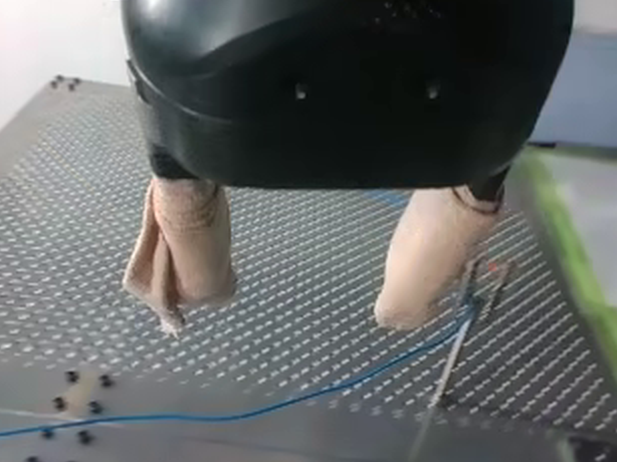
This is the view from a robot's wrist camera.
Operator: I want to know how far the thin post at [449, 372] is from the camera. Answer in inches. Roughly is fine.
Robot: Roughly 22 in.
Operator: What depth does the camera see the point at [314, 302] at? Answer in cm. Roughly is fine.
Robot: Roughly 68 cm.
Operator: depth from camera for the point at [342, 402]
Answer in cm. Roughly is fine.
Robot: Roughly 56 cm.
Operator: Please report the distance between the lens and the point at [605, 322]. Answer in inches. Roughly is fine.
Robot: Roughly 29 in.
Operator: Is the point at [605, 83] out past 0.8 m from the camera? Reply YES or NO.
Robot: YES.
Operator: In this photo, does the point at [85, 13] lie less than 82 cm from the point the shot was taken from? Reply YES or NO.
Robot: NO.
